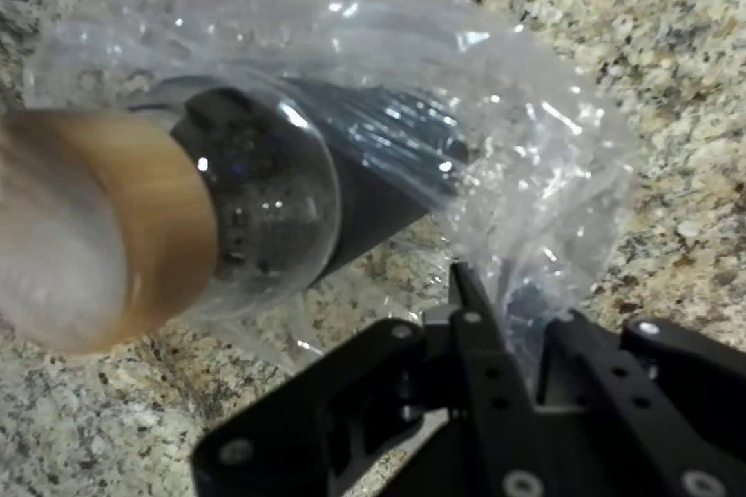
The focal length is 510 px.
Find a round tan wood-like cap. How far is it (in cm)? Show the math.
Location: (85, 221)
Edges: (86, 112), (86, 352)
Size in pixels = 352 - 112 = 240 px
True size ~ 4.7 cm
Distance from the camera = focal length * true size / size in pixels = 510 * 4.7 / 240 = 10.0 cm
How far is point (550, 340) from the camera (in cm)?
12.5
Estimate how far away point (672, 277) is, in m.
0.270
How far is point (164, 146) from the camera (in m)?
0.103
